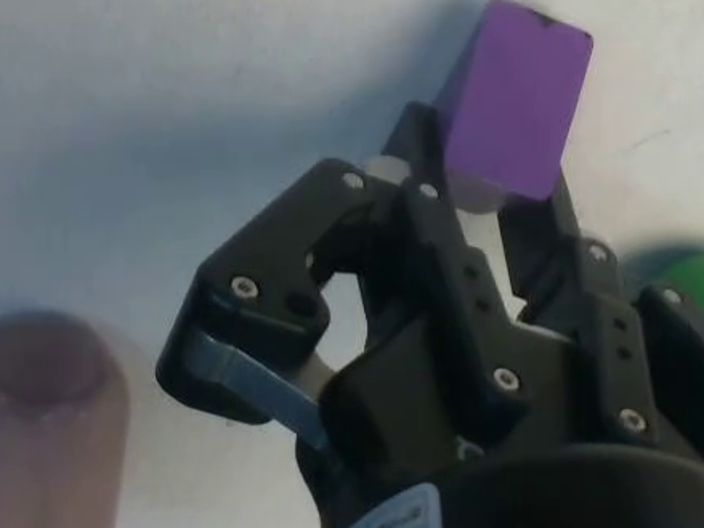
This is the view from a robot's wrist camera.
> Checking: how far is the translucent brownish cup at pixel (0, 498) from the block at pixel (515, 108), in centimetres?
Approximately 16.6 centimetres
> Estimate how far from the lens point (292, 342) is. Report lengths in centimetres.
Approximately 15.3 centimetres
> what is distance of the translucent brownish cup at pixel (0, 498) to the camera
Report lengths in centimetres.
Approximately 25.5 centimetres
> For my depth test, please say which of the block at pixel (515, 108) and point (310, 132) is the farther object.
Point (310, 132)
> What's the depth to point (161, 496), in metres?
Approximately 0.387 metres
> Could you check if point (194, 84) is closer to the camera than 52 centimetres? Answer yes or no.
Yes
